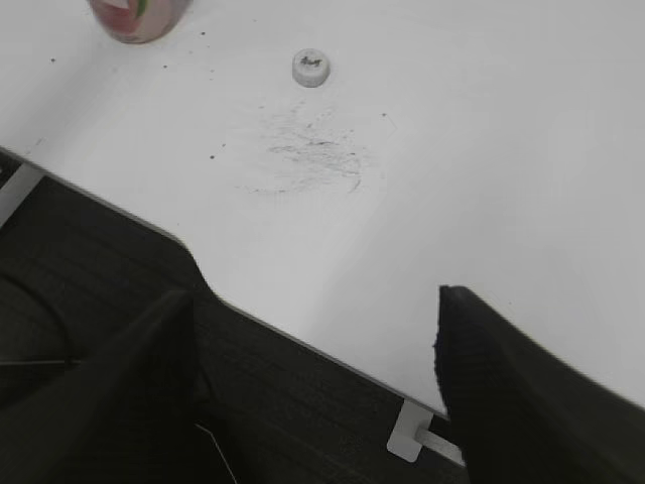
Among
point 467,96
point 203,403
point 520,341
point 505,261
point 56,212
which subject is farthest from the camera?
point 56,212

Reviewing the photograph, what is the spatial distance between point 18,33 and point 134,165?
160mm

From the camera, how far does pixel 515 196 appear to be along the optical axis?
1.214 feet

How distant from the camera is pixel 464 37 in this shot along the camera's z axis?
1.396ft

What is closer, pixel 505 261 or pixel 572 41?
pixel 505 261

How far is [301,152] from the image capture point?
1.231ft

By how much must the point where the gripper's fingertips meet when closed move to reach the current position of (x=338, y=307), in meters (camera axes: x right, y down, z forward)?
(0.010, 0.031, 0.211)

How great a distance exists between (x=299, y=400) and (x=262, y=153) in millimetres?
763

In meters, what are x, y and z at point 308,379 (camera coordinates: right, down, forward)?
(-0.033, 0.325, 1.031)

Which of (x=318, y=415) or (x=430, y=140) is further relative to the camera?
(x=318, y=415)

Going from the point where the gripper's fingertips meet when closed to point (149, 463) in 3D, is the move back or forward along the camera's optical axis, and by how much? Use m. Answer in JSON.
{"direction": "back", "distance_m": 0.031}

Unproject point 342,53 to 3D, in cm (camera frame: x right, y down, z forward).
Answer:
(1.4, -14.1, 41.3)

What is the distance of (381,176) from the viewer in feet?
1.217

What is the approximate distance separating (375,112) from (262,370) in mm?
773

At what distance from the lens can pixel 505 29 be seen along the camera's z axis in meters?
0.431

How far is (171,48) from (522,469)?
0.405 m

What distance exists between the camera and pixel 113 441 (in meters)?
0.074

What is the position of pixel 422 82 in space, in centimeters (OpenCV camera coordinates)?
(8.0, -11.5, 40.6)

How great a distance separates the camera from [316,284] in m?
0.337

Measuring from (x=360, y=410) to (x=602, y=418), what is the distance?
1007 millimetres

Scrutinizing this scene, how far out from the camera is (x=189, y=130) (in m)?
0.377

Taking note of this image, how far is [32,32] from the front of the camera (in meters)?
0.404

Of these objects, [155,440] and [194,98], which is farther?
[194,98]

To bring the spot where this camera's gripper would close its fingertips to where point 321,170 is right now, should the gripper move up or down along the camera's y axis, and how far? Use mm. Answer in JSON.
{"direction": "up", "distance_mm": 65}

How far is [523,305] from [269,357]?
2.573ft

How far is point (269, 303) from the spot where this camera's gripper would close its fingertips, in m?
0.215

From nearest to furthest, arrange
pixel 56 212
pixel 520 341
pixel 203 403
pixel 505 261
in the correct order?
pixel 520 341
pixel 505 261
pixel 203 403
pixel 56 212
